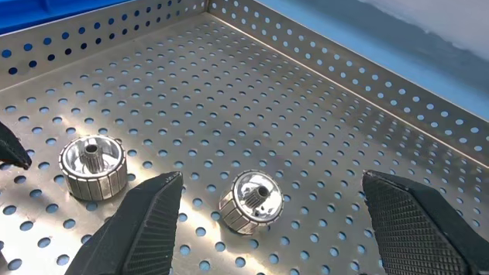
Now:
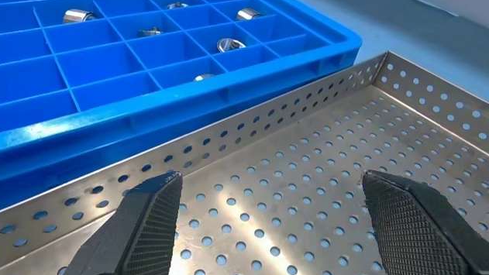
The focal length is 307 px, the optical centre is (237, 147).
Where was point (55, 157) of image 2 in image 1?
out of view
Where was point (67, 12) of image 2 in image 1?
out of view
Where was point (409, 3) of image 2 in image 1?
out of view
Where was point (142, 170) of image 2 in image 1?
out of view
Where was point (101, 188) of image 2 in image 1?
out of view
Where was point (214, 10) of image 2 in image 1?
out of view
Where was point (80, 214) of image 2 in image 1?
out of view
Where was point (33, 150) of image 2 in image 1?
out of view
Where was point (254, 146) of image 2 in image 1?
[87, 58]
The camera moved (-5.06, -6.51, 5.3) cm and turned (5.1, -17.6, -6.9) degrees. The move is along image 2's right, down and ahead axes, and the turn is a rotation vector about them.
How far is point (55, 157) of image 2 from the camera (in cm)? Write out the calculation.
In image 1: out of view, so can't triangulate
Estimated depth ≈ 18.2 cm
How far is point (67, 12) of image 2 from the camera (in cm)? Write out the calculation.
In image 1: out of view, so can't triangulate
Estimated depth ≈ 31.6 cm
